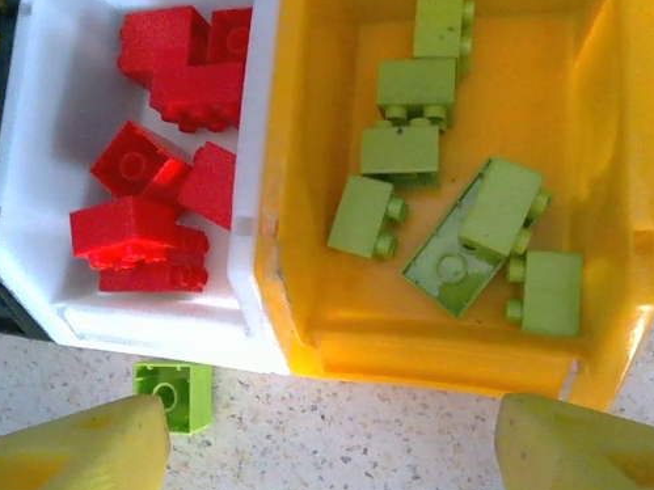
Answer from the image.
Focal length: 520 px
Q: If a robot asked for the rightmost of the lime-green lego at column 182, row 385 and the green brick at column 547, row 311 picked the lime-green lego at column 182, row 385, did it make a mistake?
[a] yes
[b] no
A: a
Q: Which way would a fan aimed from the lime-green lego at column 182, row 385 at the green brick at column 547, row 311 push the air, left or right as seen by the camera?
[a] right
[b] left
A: a
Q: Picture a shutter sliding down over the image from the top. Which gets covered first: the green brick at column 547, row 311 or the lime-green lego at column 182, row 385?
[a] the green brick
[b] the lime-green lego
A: a
